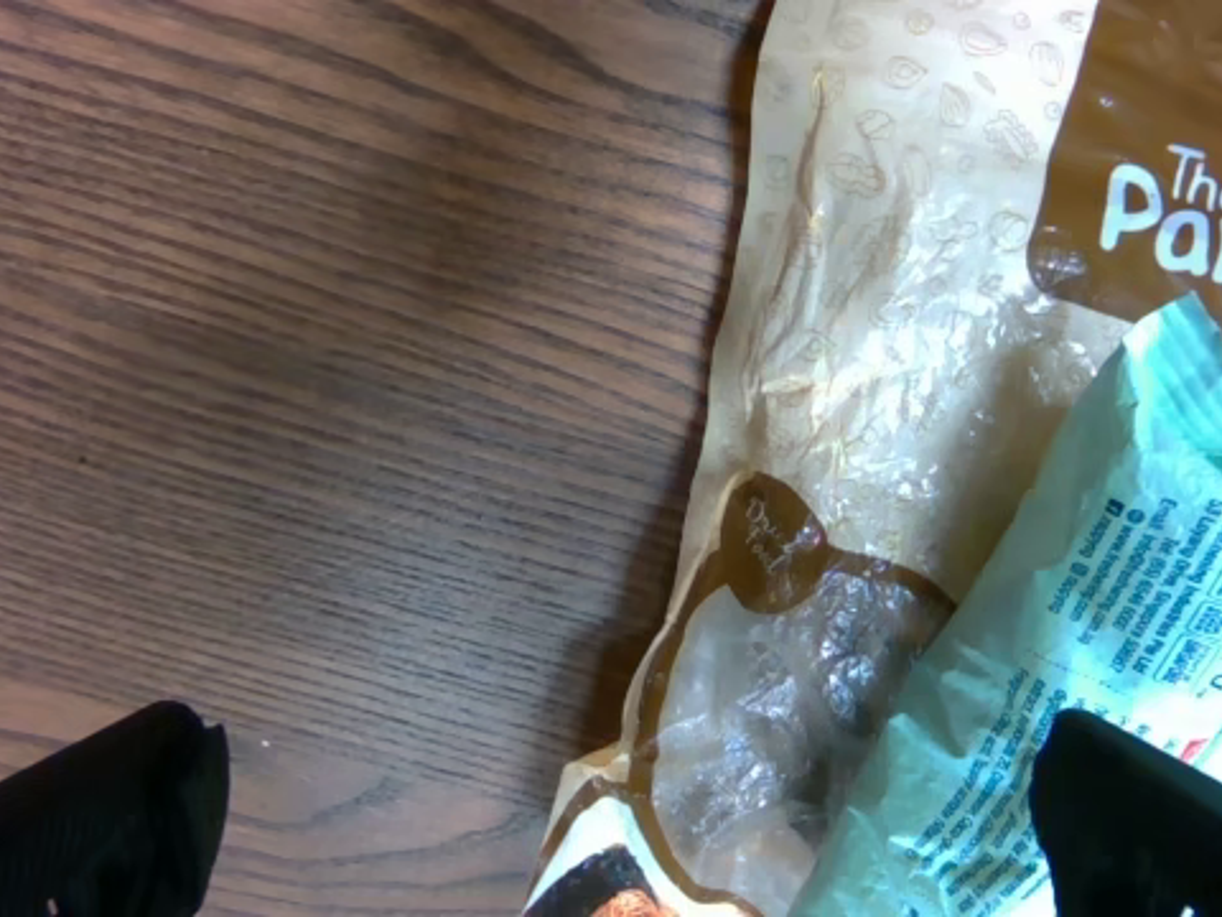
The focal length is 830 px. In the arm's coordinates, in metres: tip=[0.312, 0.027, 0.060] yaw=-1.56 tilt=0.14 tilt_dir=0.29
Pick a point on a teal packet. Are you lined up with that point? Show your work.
Teal packet: at (1210, 538)
Going straight down, the gripper lands at: (616, 519)
Offset right in the image ≈ 0.068 m
Offset up in the image ≈ 0.025 m, after correcting for the viewing angle (in raw pixels, the point is below the landing spot)
Image right, in the arm's axes = (cos(yaw), sin(yaw)) = (cos(-1.56), sin(-1.56)) = (0.011, -1.000)
Image up, in the arm's axes = (-sin(yaw), cos(yaw)) = (1.000, 0.011)
Move = offset right * image right + offset up * image up = 0.068 * (0.011, -1.000) + 0.025 * (1.000, 0.011) = (0.026, -0.068) m
Goal = tip + move = (0.312, 0.027) + (0.026, -0.068) = (0.338, -0.041) m
Length of the move = sqrt(0.026^2 + (-0.068)^2) = 0.073 m
Lined up (within 0.02 m)? 0.073 >= 0.02, so no
